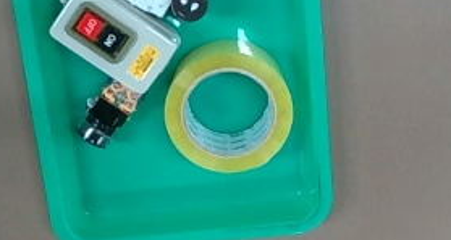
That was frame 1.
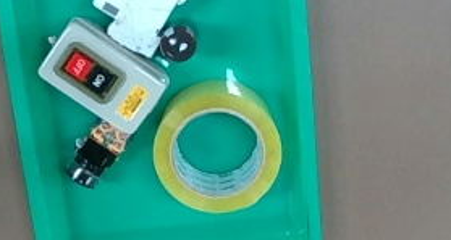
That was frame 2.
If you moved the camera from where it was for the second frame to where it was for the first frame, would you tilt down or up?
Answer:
Down
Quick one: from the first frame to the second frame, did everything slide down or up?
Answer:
Down
